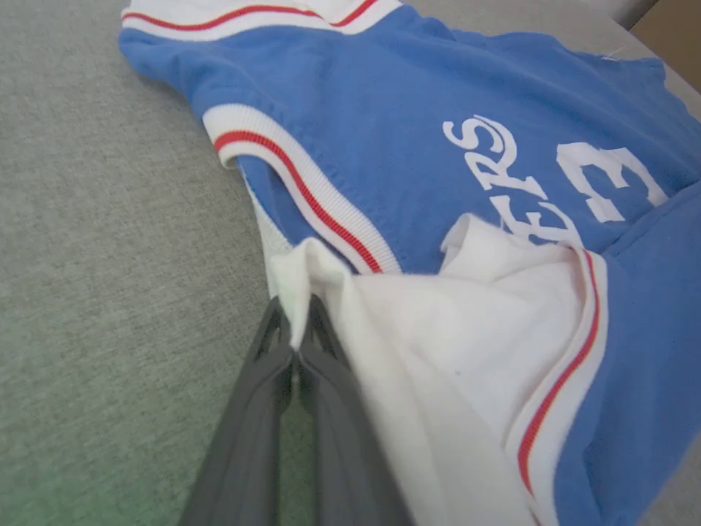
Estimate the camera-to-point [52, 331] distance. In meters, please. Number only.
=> 0.087
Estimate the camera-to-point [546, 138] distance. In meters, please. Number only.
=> 0.213
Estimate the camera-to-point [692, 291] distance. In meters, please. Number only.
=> 0.176
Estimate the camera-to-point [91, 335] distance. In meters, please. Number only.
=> 0.090
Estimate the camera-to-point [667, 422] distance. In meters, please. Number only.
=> 0.138
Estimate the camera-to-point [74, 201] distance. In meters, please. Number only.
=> 0.106
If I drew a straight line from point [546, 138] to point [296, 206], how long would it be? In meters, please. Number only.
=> 0.165
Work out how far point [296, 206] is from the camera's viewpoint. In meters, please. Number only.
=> 0.122
